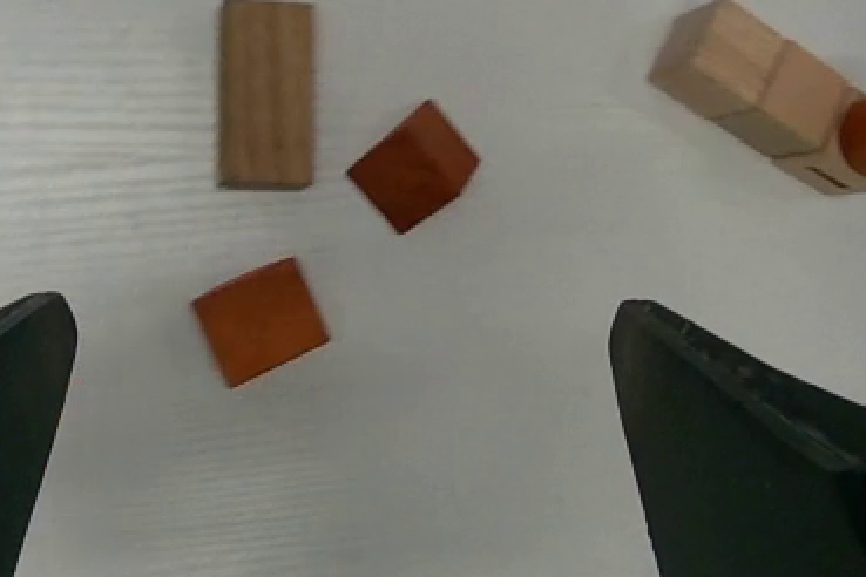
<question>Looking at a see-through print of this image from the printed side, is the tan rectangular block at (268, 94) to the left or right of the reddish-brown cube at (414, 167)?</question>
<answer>Left</answer>
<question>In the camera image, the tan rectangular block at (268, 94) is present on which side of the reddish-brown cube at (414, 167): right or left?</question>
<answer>Left</answer>
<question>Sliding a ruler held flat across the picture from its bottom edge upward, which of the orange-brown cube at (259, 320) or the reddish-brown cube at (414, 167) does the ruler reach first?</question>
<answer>The orange-brown cube</answer>
